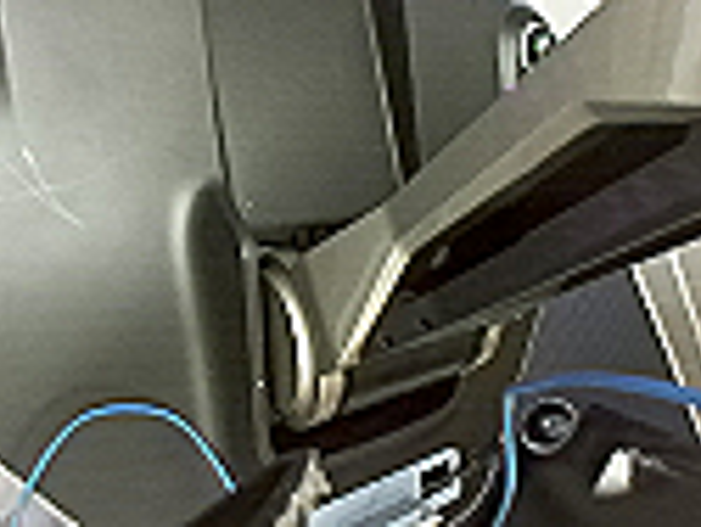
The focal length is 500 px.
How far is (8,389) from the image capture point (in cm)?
30.8

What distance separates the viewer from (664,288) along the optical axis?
1.269 meters

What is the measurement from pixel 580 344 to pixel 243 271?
1.118m

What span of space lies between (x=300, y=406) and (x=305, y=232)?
16.6cm

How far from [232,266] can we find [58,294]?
107 millimetres

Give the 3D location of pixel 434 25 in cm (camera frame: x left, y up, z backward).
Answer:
(-8.2, 23.1, -48.9)

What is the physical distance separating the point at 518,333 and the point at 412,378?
21.9 cm

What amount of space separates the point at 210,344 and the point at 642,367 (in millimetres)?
1445

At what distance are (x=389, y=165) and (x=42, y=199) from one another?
0.295 metres

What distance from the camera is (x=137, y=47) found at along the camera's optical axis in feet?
1.146

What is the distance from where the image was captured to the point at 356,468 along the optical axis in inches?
17.35

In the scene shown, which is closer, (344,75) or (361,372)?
(361,372)

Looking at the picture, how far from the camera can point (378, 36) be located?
49.9cm

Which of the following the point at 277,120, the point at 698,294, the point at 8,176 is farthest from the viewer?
the point at 698,294

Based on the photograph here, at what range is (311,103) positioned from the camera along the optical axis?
1.500ft

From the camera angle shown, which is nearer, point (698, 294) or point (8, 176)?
point (8, 176)

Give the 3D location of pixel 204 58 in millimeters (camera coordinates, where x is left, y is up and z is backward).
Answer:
(105, 149, -373)

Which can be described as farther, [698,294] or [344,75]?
[698,294]

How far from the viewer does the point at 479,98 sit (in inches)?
20.55

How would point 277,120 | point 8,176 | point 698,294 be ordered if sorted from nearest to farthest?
point 8,176 < point 277,120 < point 698,294

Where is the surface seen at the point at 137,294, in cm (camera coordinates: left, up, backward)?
(14.4, -2.1, -34.6)

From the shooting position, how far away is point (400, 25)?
479 mm

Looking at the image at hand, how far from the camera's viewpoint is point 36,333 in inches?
12.45
